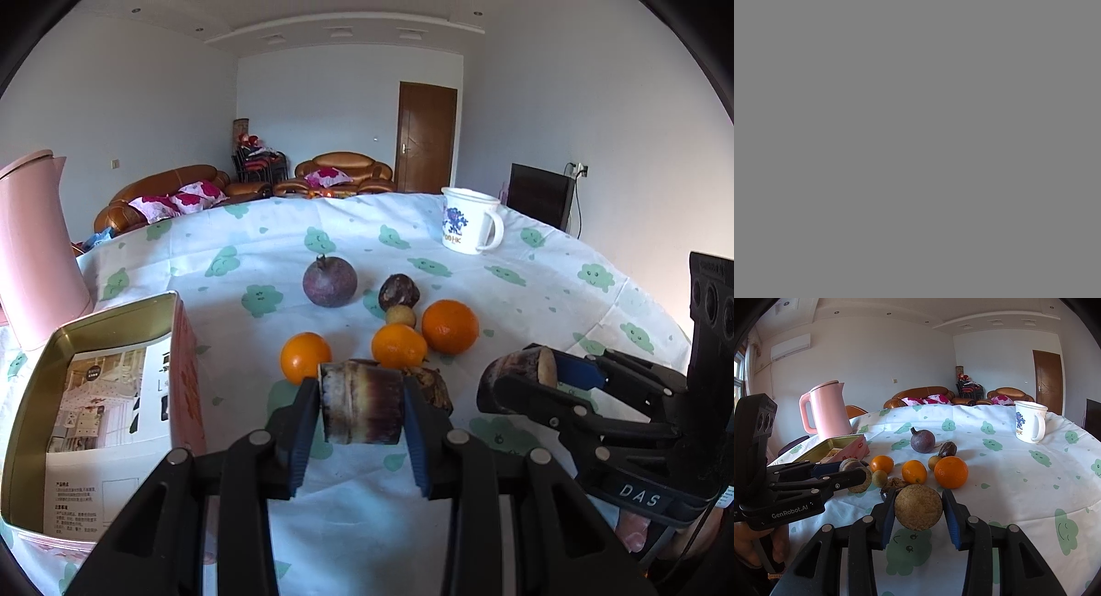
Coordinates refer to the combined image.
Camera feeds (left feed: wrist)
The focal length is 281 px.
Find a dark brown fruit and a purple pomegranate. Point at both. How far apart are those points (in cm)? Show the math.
Dark brown fruit: pixel (398, 292), depth ≈ 25.7 cm
Purple pomegranate: pixel (329, 281), depth ≈ 25.0 cm
Gap in the image plane ≈ 6.3 cm
Depth gap = 25.7 − 25.0 = 0.7 cm
Total distance = √(gap in the image plane² + depth gap²) = √(6.3² + 0.7²) = 6.3 cm
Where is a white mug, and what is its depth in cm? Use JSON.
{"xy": [468, 220], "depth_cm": 39.5}
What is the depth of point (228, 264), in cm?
34.7
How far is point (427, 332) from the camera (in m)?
0.22
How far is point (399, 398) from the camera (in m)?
0.11
